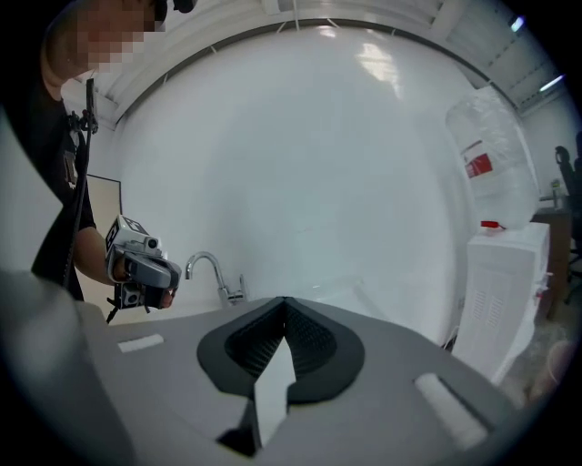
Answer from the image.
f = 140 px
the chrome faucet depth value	0.492 m
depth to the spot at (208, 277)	0.552 m
